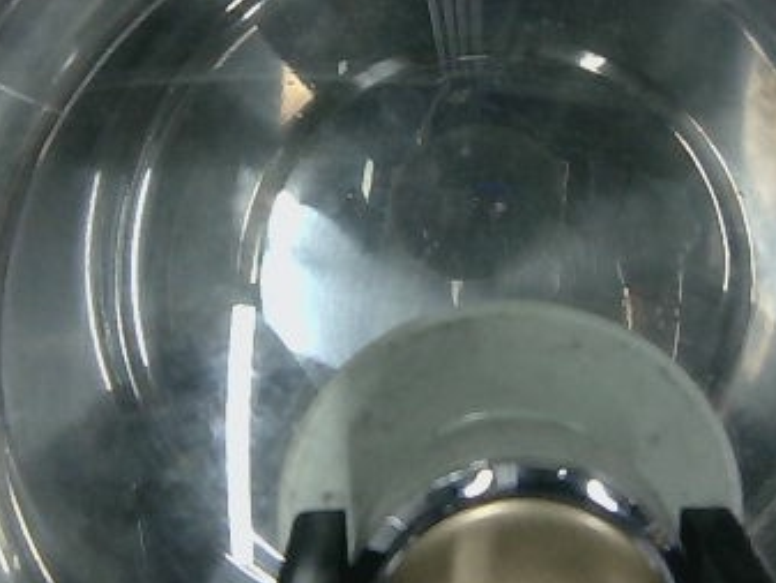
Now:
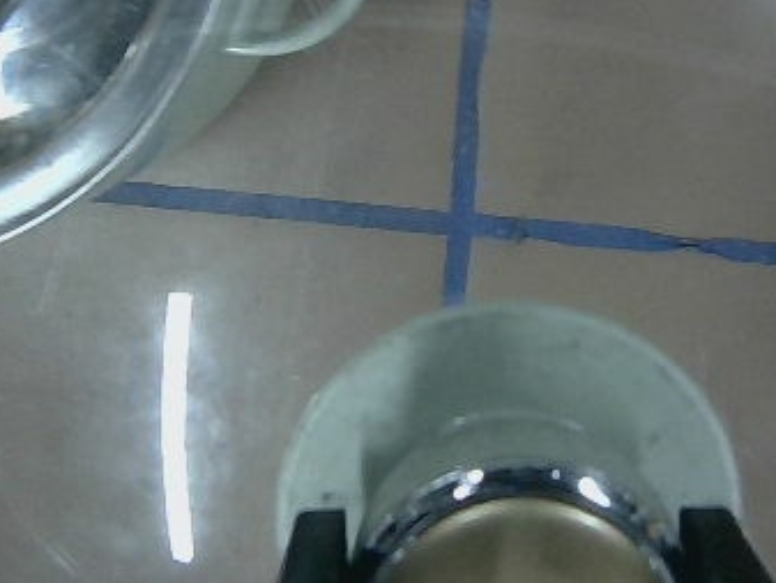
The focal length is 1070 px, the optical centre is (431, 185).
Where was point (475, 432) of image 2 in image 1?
moved
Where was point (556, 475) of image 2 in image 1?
moved
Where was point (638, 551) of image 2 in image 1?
moved
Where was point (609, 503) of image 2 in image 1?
moved
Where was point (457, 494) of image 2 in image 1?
moved
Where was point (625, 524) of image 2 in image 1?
moved
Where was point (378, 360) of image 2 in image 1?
moved
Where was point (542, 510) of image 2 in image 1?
moved
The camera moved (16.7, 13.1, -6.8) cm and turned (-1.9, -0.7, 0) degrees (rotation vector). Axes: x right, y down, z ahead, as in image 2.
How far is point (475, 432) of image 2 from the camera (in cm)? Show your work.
Same point in image 1: it moved, so can't triangulate
Depth ≈ 14.8 cm
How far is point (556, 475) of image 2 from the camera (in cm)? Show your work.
Same point in image 1: it moved, so can't triangulate
Depth ≈ 13.7 cm
